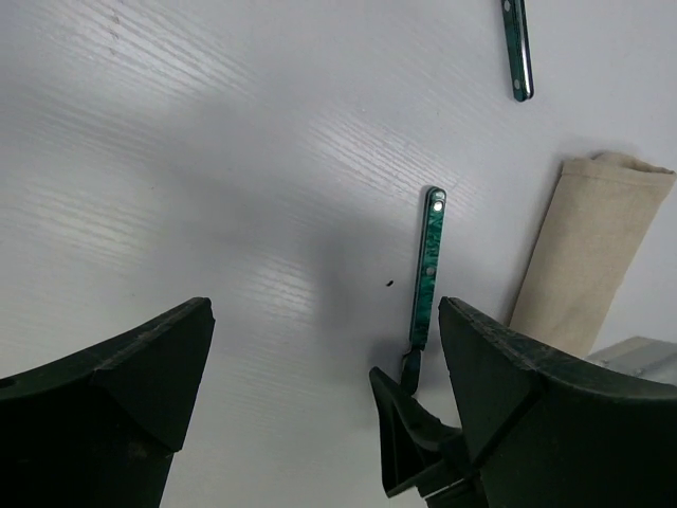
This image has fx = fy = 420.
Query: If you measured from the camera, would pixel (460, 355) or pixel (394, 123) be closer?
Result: Pixel (460, 355)
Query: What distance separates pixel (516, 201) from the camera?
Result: 301 millimetres
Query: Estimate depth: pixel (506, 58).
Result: 262 millimetres
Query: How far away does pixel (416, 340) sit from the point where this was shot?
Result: 309 millimetres
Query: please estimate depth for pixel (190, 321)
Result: 128 millimetres
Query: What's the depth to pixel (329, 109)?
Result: 239 millimetres
